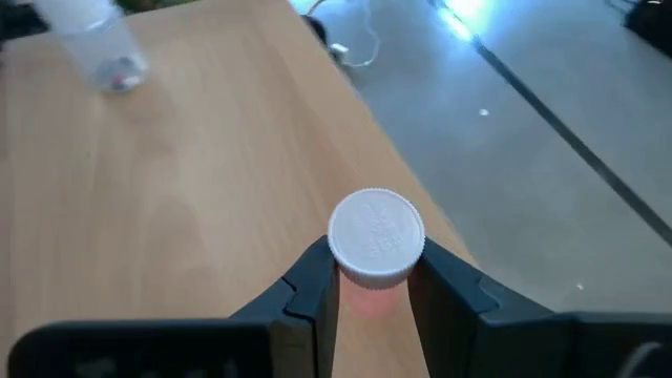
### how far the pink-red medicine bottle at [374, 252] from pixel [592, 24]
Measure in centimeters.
265.9 centimetres

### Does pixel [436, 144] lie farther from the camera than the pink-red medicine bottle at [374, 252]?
yes

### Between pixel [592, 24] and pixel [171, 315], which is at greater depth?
pixel [592, 24]

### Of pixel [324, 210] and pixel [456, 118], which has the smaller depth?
pixel [324, 210]

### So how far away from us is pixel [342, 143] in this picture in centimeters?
20.5 centimetres

